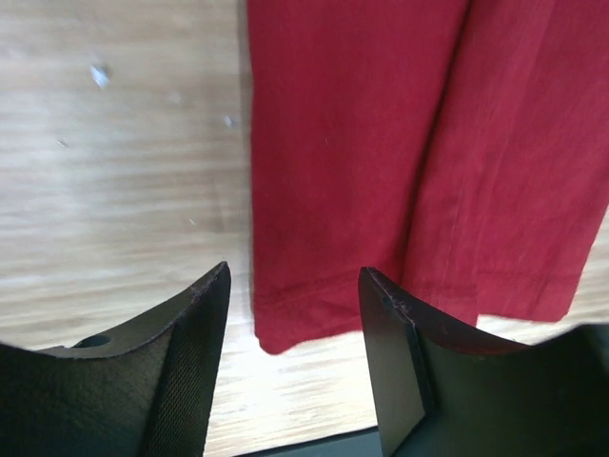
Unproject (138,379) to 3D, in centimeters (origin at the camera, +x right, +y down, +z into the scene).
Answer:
(-2.9, 2.6, 6.4)

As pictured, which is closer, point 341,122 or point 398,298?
point 398,298

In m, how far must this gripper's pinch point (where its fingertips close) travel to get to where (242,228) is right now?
0.032

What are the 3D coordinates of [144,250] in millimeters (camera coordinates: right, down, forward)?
(-67, 8, 155)

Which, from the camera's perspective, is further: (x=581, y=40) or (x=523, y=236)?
(x=523, y=236)

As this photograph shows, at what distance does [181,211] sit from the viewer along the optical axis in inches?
5.96

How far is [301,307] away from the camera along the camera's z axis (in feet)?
0.597

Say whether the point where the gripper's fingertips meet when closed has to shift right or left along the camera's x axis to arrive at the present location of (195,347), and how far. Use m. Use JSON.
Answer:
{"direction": "left", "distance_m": 0.026}

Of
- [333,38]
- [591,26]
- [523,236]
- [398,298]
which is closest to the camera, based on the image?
[398,298]

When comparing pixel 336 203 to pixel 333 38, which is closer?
pixel 333 38

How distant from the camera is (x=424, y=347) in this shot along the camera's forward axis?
0.075 m

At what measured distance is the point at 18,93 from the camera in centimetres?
12.2

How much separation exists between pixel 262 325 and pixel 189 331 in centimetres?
9.1

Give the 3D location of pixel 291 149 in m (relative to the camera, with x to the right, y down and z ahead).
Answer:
(-0.005, -0.032, 0.149)

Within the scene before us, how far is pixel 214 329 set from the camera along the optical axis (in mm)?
121

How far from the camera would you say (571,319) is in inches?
9.38

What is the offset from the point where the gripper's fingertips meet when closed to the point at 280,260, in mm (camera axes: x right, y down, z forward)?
(-8, -5, 20)

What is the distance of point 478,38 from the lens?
0.467 feet

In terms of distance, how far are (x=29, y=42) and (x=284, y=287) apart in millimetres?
130

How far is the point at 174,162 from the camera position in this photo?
0.143m

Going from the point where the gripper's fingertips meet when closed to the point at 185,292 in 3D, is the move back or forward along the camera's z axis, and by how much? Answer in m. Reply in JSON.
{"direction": "back", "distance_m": 0.036}

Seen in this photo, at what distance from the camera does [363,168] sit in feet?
0.522

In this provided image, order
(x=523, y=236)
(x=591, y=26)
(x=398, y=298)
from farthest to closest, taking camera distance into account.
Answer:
(x=523, y=236)
(x=591, y=26)
(x=398, y=298)

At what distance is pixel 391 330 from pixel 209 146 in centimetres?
9.5

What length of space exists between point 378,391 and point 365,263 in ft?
0.241

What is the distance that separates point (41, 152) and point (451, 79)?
6.17 inches

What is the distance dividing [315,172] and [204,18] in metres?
0.068
